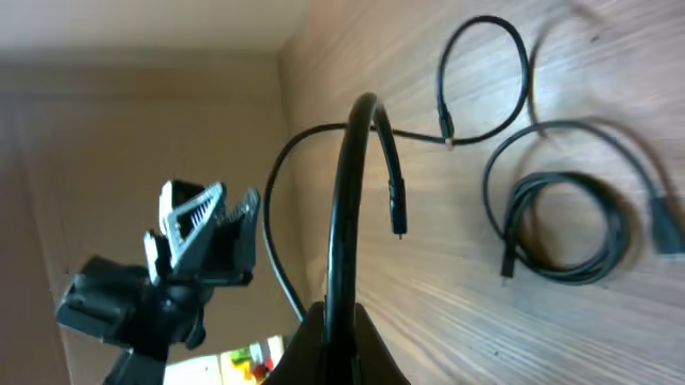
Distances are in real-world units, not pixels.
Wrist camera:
**how far away is pixel 326,310 from pixel 108,255
Tell me briefly.**
approx 95 centimeters

**how far away is pixel 280,113 from pixel 31,88
Tell me briefly.**
approx 56 centimeters

**how far away is pixel 581,335 from pixel 419,273
Tell me briefly.**
approx 23 centimeters

**Of pixel 581,335 and pixel 326,310, which is a longer way from the camera? Answer in a sentence.**
Pixel 581,335 is the more distant one.

